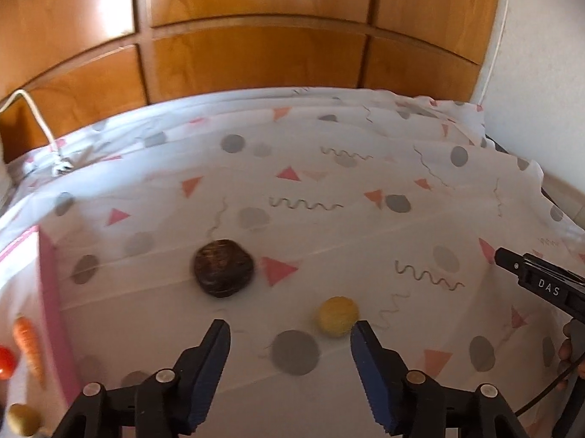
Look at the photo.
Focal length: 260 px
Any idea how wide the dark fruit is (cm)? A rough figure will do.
4 cm.
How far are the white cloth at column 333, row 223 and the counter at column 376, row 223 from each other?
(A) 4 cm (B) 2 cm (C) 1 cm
(A)
